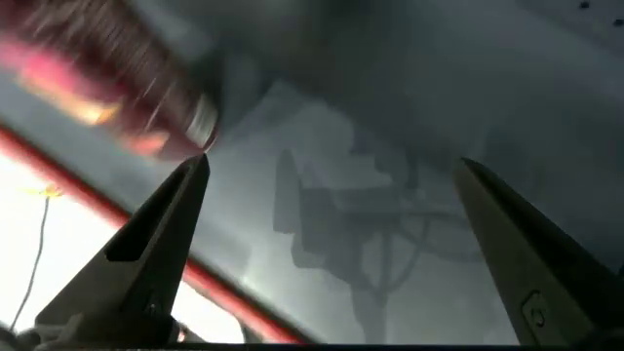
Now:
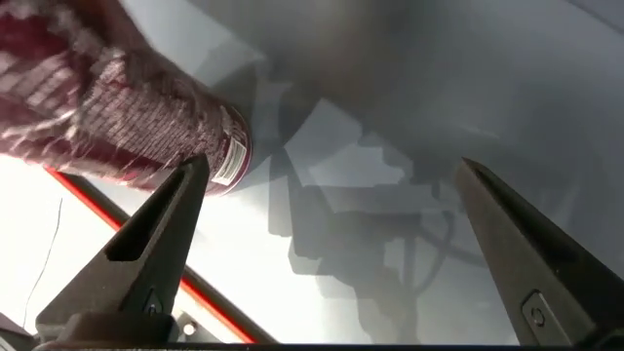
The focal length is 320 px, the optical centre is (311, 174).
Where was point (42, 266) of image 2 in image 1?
[16, 243]
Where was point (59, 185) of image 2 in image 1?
[29, 168]
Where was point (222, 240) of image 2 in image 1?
hidden
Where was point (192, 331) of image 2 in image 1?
hidden
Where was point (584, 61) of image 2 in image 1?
[485, 25]
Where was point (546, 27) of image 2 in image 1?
out of view
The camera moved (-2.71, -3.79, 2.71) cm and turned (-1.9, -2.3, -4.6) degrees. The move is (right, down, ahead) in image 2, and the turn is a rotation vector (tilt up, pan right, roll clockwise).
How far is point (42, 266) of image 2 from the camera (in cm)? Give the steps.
In image 1: (16, 243)
Lens distortion: small
Without the rotation = (16, 243) rotated by (1.9, 2.3, 4.6) degrees = (36, 207)
Parallax in y = 207 - 266 = -59 px
Pixels from centre = 207 - 174 = 33 px
Depth = (focal length * move down - pixels from centre * move ahead) / parallax = (320 * (-3.79) - 33 * 2.71) / (-59) = (-1212.8 - 89.43) / (-59) = -1302.23 / (-59) = 22.1 cm
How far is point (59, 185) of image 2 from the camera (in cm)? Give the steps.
In image 1: (29, 168)
Lens distortion: small
Without the rotation = (29, 168) rotated by (1.9, 2.3, 4.6) degrees = (52, 136)
Parallax in y = 136 - 185 = -49 px
Pixels from centre = 136 - 174 = -38 px
Depth = (focal length * move down - pixels from centre * move ahead) / parallax = (320 * (-3.79) - (-38) * 2.71) / (-49) = (-1212.8 - (-102.98)) / (-49) = -1109.82 / (-49) = 22.6 cm
